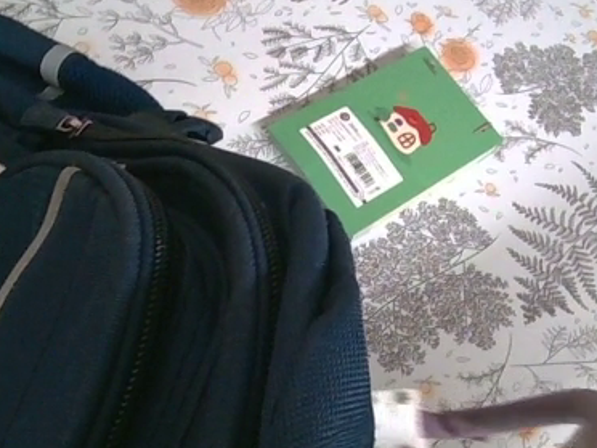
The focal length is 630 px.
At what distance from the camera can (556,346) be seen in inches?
16.33

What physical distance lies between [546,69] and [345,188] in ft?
0.766

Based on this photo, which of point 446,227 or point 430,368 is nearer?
point 430,368

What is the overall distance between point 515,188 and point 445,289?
0.107 m

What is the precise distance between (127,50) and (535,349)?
0.334 metres

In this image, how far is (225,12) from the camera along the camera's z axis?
1.510 feet

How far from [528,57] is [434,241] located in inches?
8.03

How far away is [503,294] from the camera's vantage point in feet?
1.379

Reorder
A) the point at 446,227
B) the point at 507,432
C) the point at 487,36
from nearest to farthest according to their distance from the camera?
1. the point at 507,432
2. the point at 446,227
3. the point at 487,36

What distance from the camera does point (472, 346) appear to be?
0.397 meters

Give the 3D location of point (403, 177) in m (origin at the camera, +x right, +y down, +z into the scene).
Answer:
(0.069, -0.030, 0.420)

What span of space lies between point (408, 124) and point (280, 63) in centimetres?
10.0

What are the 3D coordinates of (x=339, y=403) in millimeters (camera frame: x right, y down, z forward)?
(6, 27, 94)

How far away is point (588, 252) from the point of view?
456 millimetres

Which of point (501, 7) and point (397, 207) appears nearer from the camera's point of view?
point (397, 207)

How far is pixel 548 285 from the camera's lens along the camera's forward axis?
1.425ft

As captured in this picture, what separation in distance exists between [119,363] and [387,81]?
363 mm

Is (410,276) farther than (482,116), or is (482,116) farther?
(482,116)

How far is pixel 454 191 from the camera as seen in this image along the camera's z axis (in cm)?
44.7

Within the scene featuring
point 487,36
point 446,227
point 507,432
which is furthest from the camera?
point 487,36

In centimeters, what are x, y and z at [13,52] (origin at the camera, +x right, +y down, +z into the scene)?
(-14.6, -8.8, 32.0)

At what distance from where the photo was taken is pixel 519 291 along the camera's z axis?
425mm

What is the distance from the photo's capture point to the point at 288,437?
0.288 feet
